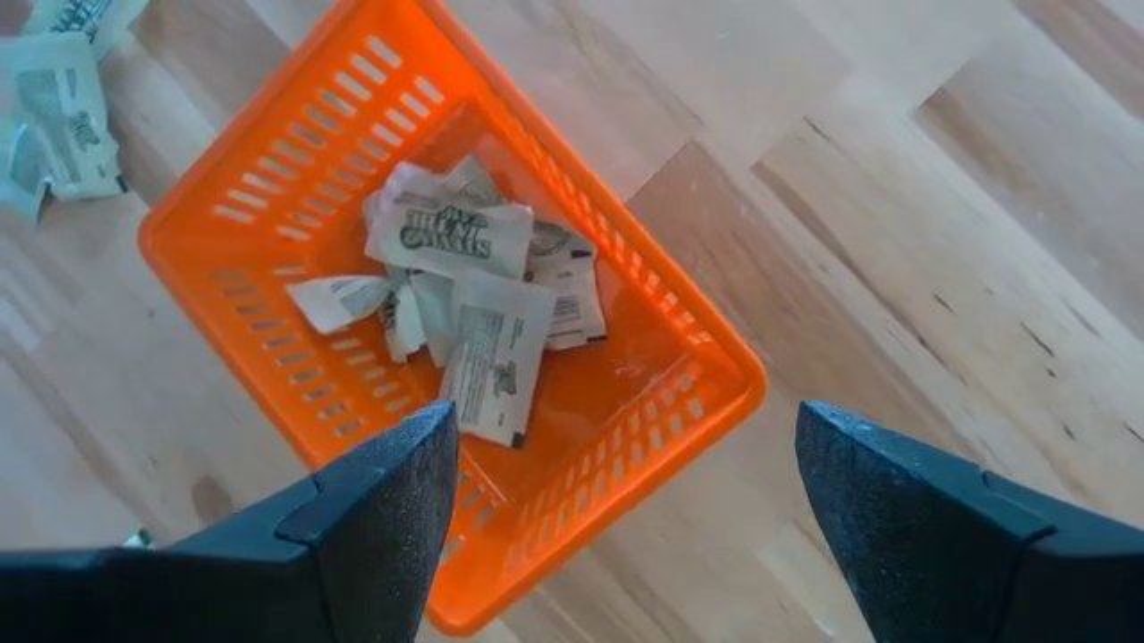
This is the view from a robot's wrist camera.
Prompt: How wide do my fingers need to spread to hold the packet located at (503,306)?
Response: roughly 3.0 centimetres

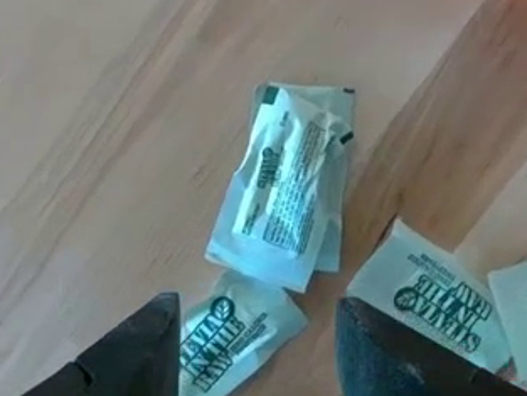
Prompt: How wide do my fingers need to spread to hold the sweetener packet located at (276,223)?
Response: roughly 3.4 centimetres

